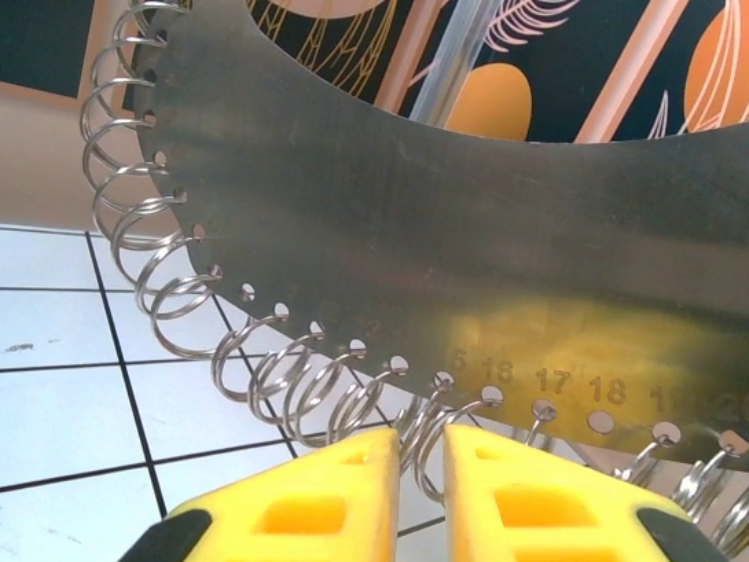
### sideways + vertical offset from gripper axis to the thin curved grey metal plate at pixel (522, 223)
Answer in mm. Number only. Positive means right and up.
(17, 36)

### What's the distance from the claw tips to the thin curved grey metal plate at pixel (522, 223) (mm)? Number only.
43

